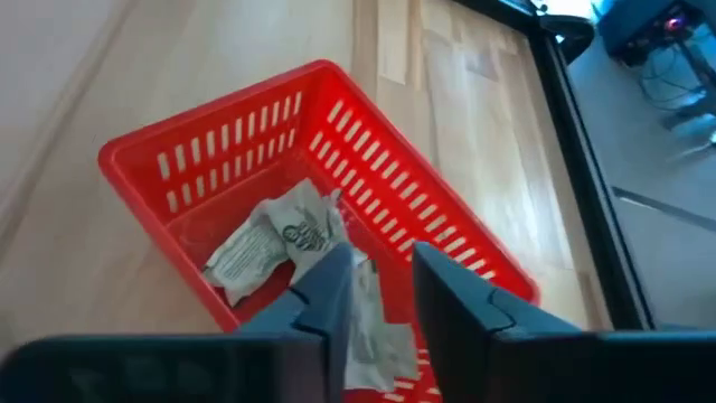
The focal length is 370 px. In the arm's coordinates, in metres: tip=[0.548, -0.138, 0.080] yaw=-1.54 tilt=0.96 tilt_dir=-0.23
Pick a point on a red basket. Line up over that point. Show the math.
Red basket: pixel (297, 128)
Going straight down, the gripper lands at: (317, 322)
Offset right in the picture ≈ -0.024 m
Offset up in the picture ≈ 0.093 m
Picture right, in the arm's axes = (cos(yaw), sin(yaw)) = (cos(-1.54), sin(-1.54)) = (0.031, -1.000)
Picture up, in the arm's axes = (-sin(yaw), cos(yaw)) = (1.000, 0.031)
Move = offset right · picture right + offset up · picture up = -0.024 · (0.031, -1.000) + 0.093 · (1.000, 0.031) = (0.092, 0.027) m
Goal = tip + move = (0.548, -0.138) + (0.092, 0.027) = (0.640, -0.111) m
Distance to move = √(0.092² + 0.027²) = 0.096 m
Lined up before the move (within 0.02 m)? 0.096 ≥ 0.02, so no
